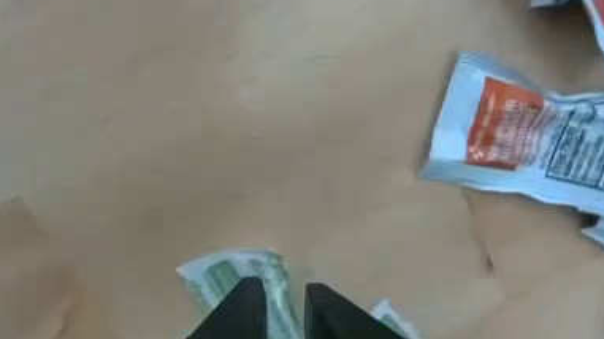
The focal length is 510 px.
Scanning the photo from its left edge to its right, does the centre come after or before the white packet near x=541, y=144?
1) before
2) after
-> 1)
If you cut the picture in two and binned the half with the white packet near x=541, y=144, which half, right or left, did you bin?
1) right
2) left
-> 1)
